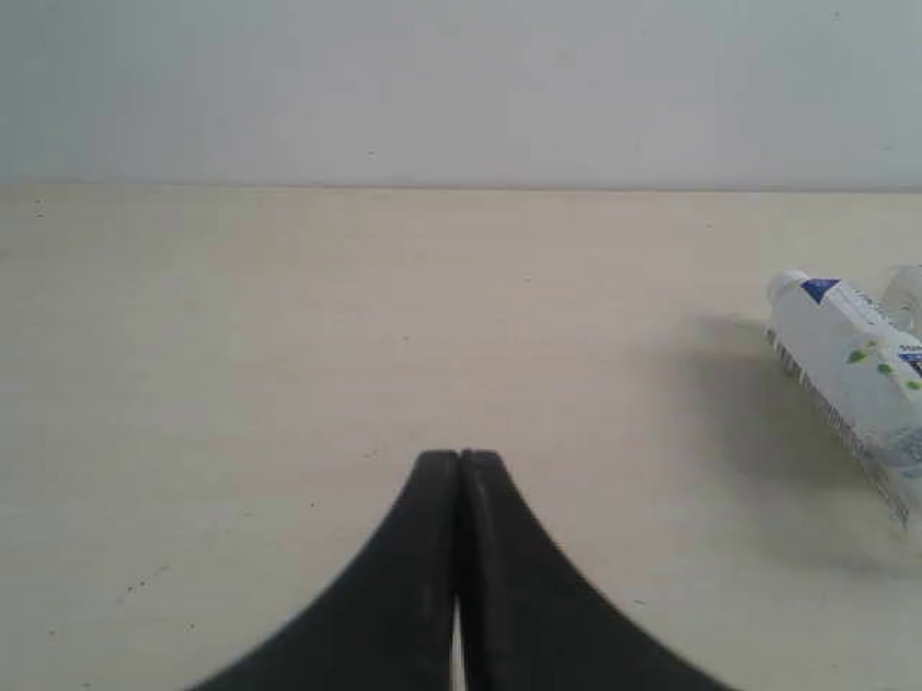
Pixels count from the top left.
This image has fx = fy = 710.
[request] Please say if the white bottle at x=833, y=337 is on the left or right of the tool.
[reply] I'm going with right.
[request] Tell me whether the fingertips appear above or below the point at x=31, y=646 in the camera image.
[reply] In the camera image, the fingertips are above the point at x=31, y=646.
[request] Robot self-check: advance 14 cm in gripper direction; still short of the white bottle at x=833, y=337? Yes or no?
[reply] Yes
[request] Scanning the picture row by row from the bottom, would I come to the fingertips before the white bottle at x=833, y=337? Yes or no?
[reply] Yes.
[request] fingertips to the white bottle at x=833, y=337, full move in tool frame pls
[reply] Shift 20.4 cm to the right, 7.8 cm down and 26.1 cm forward.
